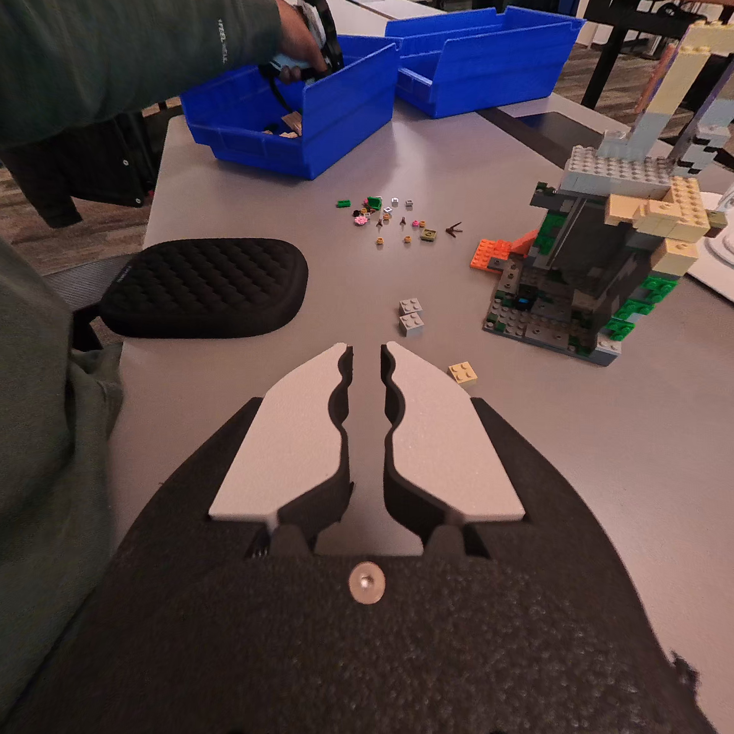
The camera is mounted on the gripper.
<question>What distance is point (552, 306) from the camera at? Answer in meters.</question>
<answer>0.271</answer>
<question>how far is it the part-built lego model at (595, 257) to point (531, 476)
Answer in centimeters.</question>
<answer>29.0</answer>
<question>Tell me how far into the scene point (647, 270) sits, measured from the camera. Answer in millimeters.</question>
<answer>198</answer>
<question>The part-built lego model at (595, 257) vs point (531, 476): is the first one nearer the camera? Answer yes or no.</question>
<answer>No</answer>
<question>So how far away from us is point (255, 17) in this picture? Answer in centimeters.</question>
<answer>36.6</answer>
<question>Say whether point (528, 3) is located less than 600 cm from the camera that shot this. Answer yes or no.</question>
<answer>Yes</answer>
